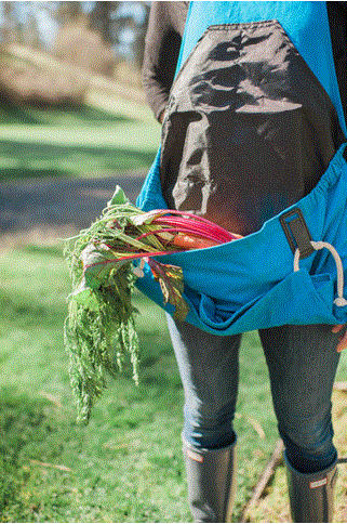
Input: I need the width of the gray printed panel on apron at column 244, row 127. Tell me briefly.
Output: About 49 cm across.
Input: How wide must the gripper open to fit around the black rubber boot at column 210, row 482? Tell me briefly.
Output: Something like 12 cm.
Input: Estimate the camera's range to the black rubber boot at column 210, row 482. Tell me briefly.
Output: 226 cm from the camera.
